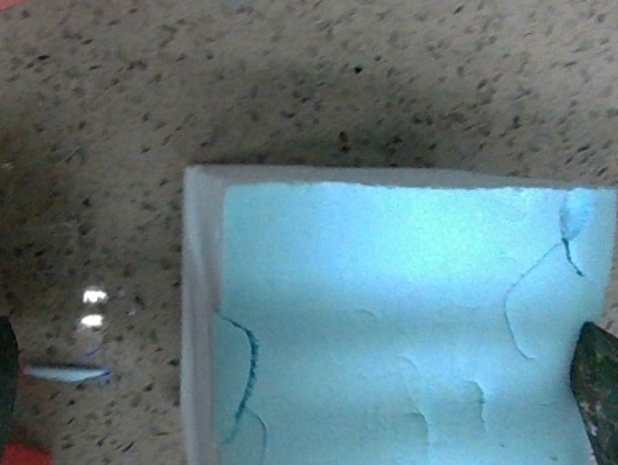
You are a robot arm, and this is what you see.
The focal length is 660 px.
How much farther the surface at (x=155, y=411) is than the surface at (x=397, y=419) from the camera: 5.6 centimeters.
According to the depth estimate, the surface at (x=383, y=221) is 9.1 centimeters from the camera.
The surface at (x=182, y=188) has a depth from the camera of 14.5 centimeters.
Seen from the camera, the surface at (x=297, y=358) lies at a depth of 9.1 centimeters.
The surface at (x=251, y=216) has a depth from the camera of 8.7 centimeters.
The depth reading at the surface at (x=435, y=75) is 15.5 centimeters.
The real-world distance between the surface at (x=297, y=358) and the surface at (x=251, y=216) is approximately 2.1 centimeters.
